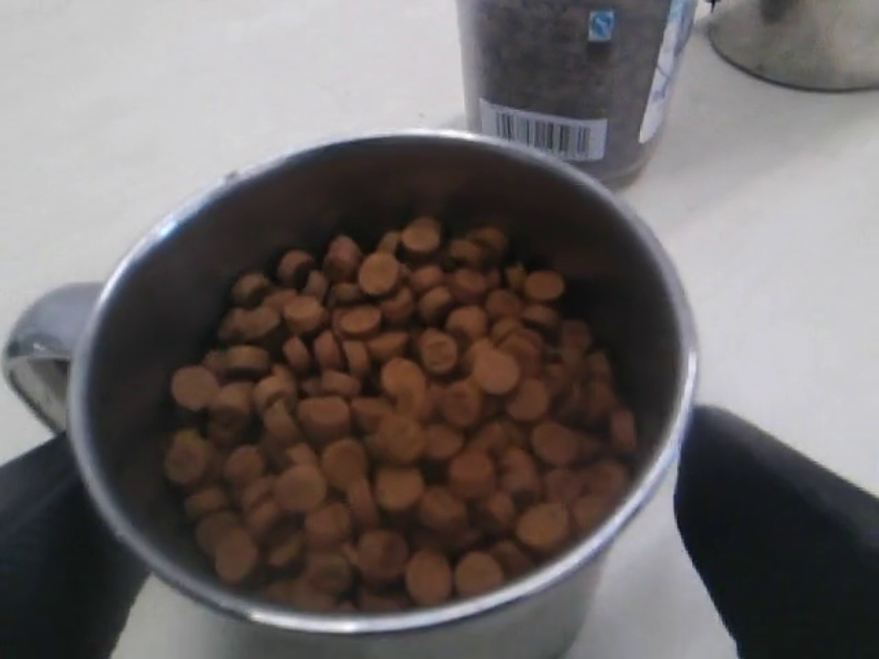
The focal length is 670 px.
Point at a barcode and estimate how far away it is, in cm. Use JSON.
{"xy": [574, 140], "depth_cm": 19.8}
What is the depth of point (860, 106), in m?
0.229
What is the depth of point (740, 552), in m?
0.099
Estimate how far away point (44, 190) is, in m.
0.238
